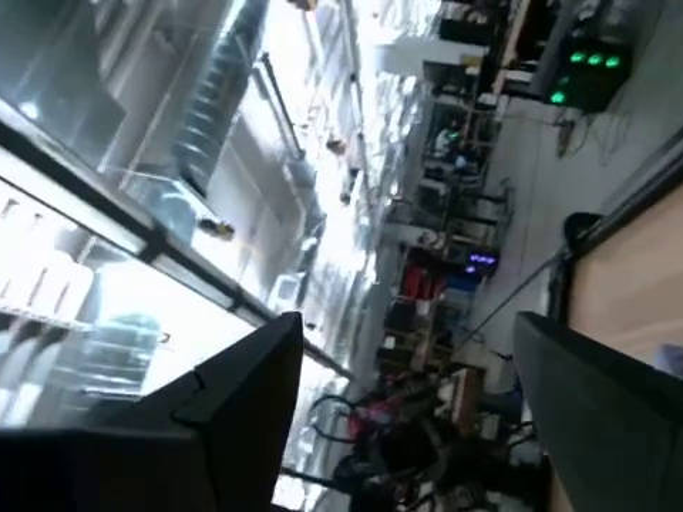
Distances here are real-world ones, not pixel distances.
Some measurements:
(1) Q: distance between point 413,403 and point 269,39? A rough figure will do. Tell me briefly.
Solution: Roughly 406 cm in a straight line.
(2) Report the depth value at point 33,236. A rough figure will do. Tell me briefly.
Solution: It's 210 cm away.
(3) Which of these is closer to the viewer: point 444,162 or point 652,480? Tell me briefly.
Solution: Should be point 652,480.
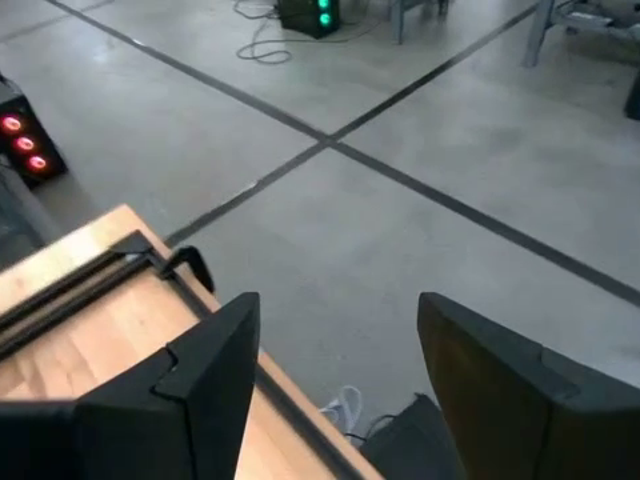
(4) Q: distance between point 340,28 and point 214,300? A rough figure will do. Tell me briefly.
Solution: Roughly 330 cm in a straight line.
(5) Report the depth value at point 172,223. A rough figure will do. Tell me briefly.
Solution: It's 207 cm away.
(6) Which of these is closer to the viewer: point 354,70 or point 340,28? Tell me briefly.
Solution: Should be point 354,70.
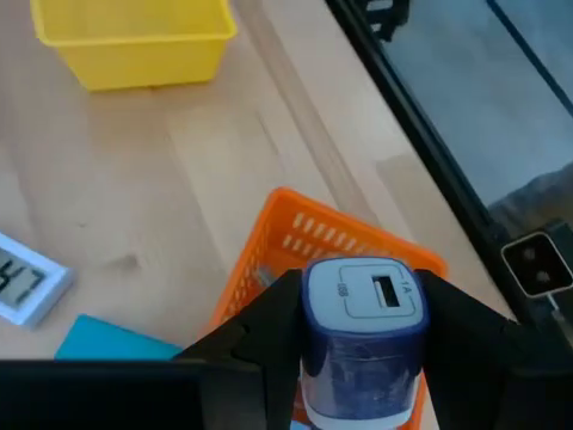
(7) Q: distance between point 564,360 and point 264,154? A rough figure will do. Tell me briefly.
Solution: Roughly 26 cm in a straight line.
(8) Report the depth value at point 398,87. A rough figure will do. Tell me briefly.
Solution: It's 36 cm away.
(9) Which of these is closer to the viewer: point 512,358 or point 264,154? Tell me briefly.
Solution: Should be point 512,358.
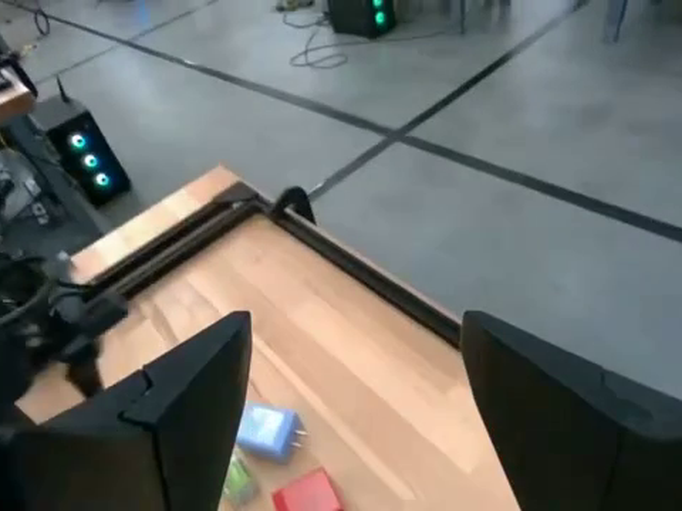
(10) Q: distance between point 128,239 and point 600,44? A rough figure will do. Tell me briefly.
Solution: Roughly 294 cm in a straight line.
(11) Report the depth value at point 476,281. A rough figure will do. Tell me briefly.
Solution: It's 167 cm away.
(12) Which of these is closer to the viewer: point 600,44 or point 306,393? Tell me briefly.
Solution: Should be point 306,393.
